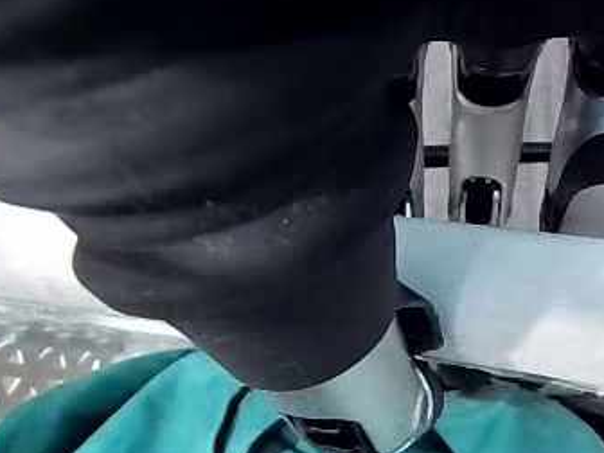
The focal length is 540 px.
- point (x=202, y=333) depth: 3 in
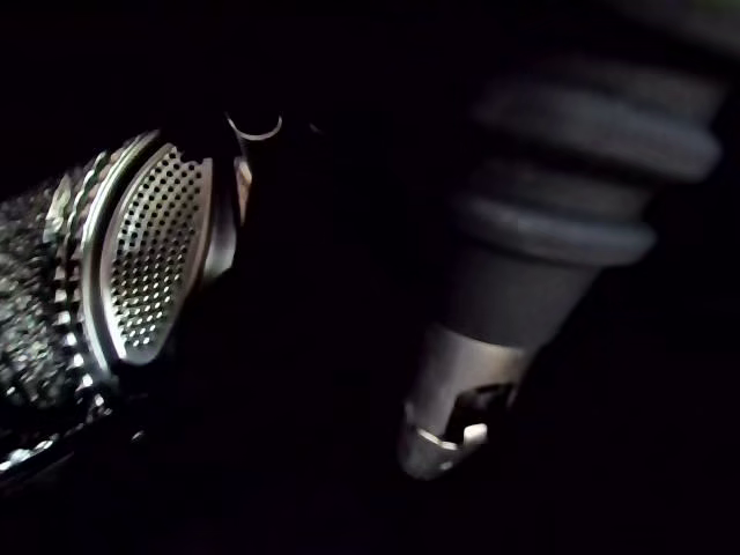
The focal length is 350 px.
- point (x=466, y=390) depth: 4 in
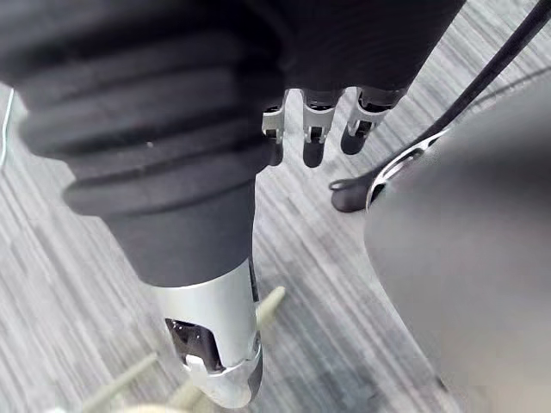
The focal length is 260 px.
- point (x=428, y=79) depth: 21 in
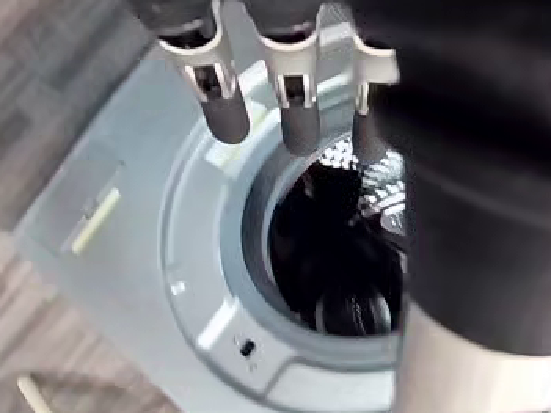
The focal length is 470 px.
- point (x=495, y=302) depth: 3 in
